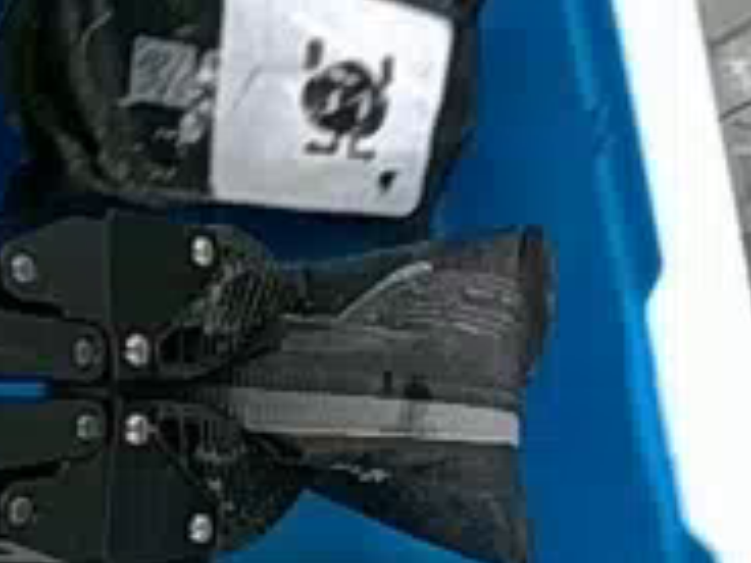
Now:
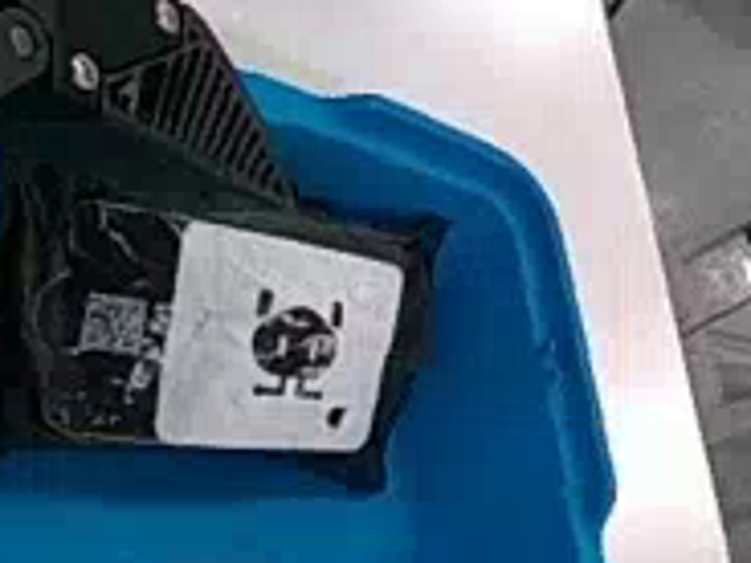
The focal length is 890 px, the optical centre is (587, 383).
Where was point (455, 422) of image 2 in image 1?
[499, 190]
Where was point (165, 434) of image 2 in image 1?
[220, 191]
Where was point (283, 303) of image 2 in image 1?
[332, 57]
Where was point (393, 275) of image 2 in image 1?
[443, 30]
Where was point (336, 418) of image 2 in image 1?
[386, 181]
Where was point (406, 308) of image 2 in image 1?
[455, 67]
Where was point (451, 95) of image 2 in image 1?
out of view
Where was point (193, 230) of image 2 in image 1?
out of view
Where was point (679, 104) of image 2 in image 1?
out of view
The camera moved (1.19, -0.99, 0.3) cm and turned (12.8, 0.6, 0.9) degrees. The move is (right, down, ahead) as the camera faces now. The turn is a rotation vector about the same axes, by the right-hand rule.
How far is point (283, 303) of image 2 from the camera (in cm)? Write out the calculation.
Match in image 1: (332, 57)
Lens distortion: small
Without the rotation = (332, 57) rotated by (-12.8, -0.6, -0.9) degrees = (332, 272)
Parallax in x = 332 - 283 = 49 px
Pixels from centre = 332 - 587 = -255 px
Depth = (focal length * move right - pixels from centre * move ahead) / parallax = (890 * 1.19 - (-255) * 0.3) / 49 = (1059.1 - (-76.5)) / 49 = 1135.6 / 49 = 23.2 cm
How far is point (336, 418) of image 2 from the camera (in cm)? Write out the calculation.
Match in image 1: (386, 181)
Lens distortion: small
Without the rotation = (386, 181) rotated by (-12.8, -0.6, -0.9) degrees = (380, 386)
Parallax in x = 380 - 336 = 44 px
Pixels from centre = 380 - 587 = -207 px
Depth = (focal length * move right - pixels from centre * move ahead) / parallax = (890 * 1.19 - (-207) * 0.3) / 44 = (1059.1 - (-62.1)) / 44 = 1121.2 / 44 = 25.5 cm
